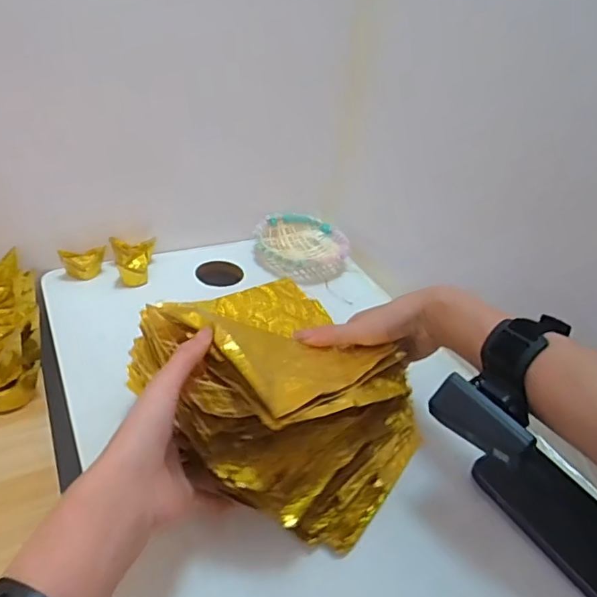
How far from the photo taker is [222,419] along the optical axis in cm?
33.4

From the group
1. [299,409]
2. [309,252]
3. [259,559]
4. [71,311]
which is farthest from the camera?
[309,252]

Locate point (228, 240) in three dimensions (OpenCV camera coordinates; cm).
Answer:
(-9.5, -7.9, 70.9)

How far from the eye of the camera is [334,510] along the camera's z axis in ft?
1.306

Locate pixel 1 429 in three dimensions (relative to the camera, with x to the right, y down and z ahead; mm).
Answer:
(-259, 113, 475)

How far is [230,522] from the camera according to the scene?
1.303ft

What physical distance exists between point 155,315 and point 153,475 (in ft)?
0.436

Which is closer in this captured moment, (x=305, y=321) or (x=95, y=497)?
(x=95, y=497)

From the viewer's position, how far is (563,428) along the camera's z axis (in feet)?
1.087

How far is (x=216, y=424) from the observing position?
0.334 metres

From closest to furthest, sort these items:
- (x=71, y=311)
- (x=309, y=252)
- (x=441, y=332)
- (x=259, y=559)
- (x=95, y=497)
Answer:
(x=95, y=497), (x=259, y=559), (x=441, y=332), (x=71, y=311), (x=309, y=252)

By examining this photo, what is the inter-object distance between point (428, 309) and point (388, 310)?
0.033 m

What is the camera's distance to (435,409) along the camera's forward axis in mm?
381

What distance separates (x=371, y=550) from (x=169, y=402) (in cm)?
19.0

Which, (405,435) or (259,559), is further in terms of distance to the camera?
(405,435)

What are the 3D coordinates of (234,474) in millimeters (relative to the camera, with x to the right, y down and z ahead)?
(-41, 110, 346)

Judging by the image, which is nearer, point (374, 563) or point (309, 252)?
point (374, 563)

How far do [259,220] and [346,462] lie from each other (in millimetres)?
400

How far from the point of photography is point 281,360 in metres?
0.393

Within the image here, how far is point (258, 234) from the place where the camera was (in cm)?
69.5

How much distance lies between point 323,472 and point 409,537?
0.092m

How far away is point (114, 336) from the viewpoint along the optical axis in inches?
22.79

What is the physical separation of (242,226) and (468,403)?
0.432 meters
